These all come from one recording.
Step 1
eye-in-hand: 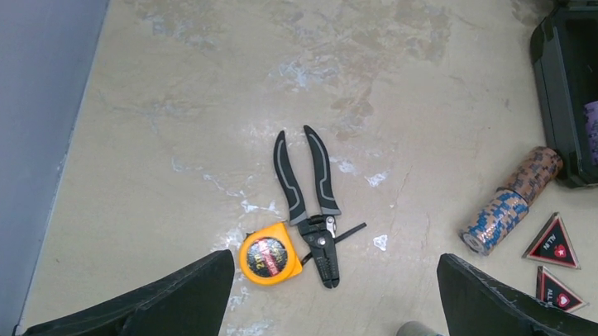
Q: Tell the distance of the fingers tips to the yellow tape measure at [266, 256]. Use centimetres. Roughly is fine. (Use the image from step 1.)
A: Approximately 23 centimetres.
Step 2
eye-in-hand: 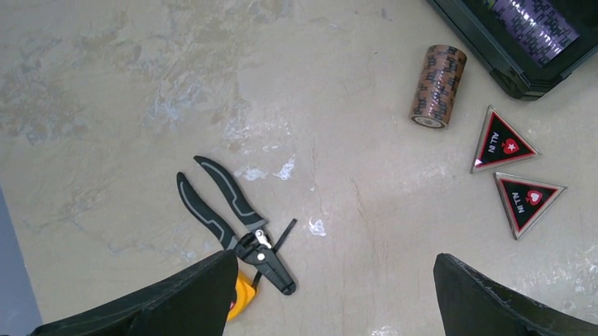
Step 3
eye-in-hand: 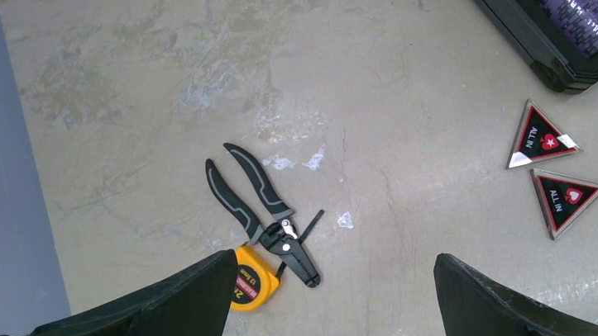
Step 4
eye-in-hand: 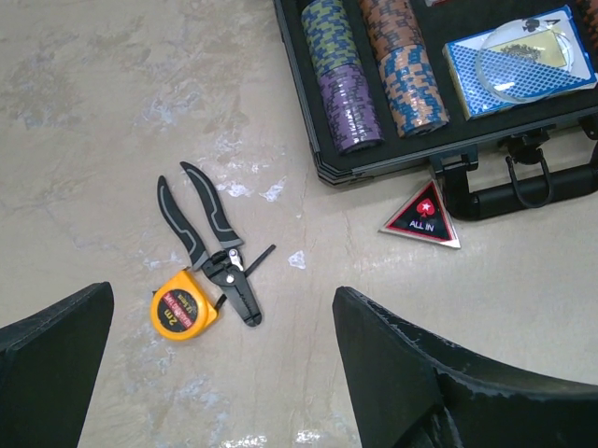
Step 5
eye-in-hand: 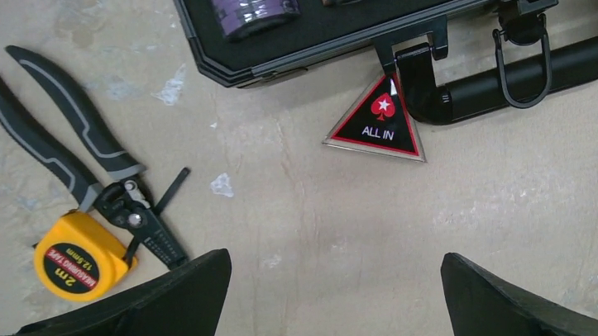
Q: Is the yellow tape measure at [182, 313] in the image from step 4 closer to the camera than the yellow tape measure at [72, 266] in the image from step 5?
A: Nope.
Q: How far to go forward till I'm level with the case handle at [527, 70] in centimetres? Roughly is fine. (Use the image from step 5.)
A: Approximately 11 centimetres.
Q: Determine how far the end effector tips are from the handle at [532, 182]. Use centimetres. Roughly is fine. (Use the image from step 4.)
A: Approximately 31 centimetres.
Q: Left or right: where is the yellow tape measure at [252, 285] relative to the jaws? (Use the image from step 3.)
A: Left.
